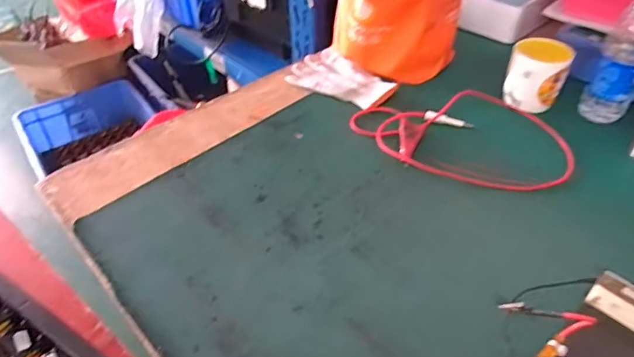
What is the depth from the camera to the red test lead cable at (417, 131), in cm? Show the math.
Edge pixels: (353, 114), (572, 175)
Real size parallel to the image plane ~ 33.6 cm
Size in the image = sqrt((572 - 353)**2 + (175 - 114)**2) = 227 px
Focal length ~ 470 px
Depth = focal length * real size / size in the image = 470 * 33.6 / 227 = 69.6 cm
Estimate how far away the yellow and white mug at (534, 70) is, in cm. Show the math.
Edge pixels: (550, 38), (525, 112)
Real size parallel to the image plane ~ 12.1 cm
Size in the image = sqrt((550 - 525)**2 + (112 - 38)**2) = 78 px
Depth = focal length * real size / size in the image = 470 * 12.1 / 78 = 72.9 cm
